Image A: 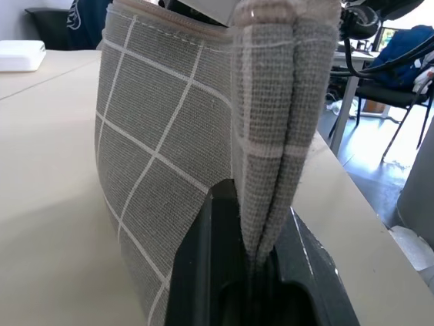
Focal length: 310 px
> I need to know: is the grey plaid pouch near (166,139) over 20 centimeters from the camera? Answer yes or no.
No
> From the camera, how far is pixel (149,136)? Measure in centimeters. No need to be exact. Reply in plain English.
Estimated at 13 centimeters.
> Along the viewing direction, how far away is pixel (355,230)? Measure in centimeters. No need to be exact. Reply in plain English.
Roughly 20 centimeters.
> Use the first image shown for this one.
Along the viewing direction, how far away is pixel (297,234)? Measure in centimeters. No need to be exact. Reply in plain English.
Its depth is about 6 centimeters.
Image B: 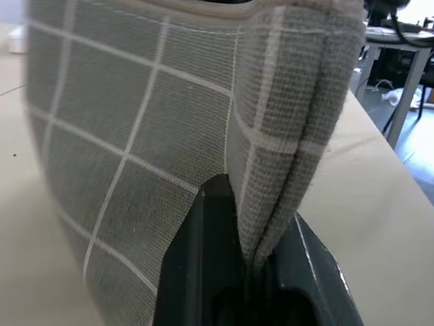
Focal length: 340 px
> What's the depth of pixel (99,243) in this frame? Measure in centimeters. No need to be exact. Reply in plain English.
Maybe 12 centimeters.
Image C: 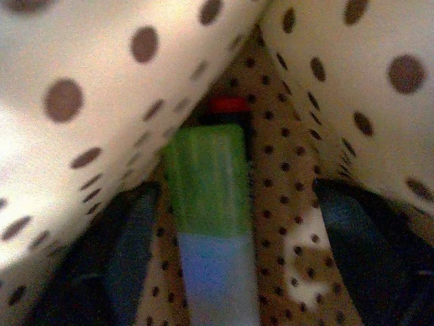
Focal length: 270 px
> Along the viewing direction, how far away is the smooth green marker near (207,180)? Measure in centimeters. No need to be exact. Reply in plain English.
I'd estimate 10 centimeters.
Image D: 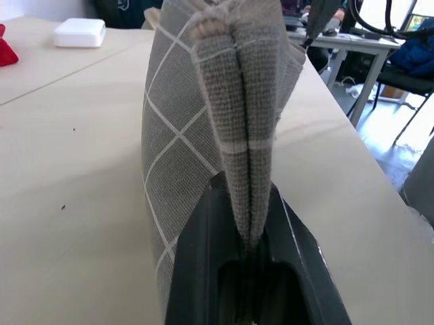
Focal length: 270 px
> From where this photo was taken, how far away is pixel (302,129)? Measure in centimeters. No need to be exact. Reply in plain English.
Approximately 30 centimeters.
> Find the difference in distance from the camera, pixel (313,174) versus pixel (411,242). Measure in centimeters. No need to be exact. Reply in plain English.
Just about 5 centimeters.
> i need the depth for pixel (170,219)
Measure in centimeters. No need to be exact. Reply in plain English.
The depth is 11 centimeters.
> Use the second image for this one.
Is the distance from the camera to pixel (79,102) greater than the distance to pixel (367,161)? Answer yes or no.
No
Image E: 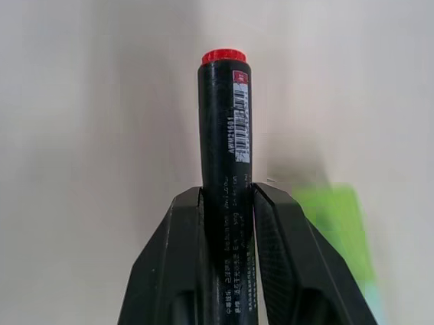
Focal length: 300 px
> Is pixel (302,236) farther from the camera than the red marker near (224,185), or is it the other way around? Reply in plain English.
The red marker near (224,185) is more distant.
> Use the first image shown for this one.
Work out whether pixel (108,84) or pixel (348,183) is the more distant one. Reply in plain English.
That's pixel (348,183).
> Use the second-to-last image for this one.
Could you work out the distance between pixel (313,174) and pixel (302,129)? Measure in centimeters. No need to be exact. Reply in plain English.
Just about 9 centimeters.
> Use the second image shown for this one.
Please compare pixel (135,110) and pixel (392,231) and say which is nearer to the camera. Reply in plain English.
Pixel (135,110), by the look of it.
